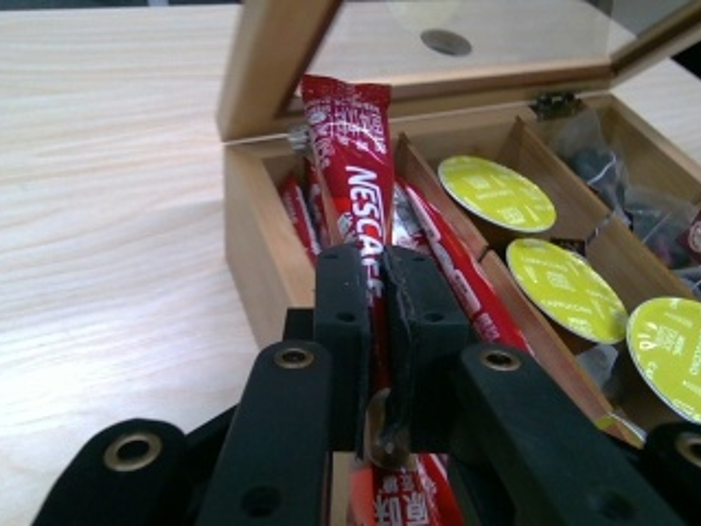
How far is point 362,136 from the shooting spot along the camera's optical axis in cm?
12.4

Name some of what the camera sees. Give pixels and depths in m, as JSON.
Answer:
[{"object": "red Nescafe stick", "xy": [355, 165], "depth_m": 0.117}]

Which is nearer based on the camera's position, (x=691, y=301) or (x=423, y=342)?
(x=423, y=342)

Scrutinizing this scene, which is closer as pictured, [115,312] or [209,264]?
[115,312]

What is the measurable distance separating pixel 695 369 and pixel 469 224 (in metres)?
0.088

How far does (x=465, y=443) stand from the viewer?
2.88 inches

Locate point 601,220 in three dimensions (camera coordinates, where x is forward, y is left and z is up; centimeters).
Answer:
(21.5, -11.1, 1.9)

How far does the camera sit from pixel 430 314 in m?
0.079

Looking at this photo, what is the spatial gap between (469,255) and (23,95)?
12.02 inches

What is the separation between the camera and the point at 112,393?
0.645 feet

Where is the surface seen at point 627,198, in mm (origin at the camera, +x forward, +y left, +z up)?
(261, -149, 35)

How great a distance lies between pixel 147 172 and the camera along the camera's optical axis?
0.912ft

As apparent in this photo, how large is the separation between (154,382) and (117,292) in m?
0.052

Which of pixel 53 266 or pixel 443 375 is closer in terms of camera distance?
pixel 443 375

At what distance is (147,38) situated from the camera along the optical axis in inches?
14.47

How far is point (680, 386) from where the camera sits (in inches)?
6.09

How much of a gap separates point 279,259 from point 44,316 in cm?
12.8

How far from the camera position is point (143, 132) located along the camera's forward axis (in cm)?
29.9
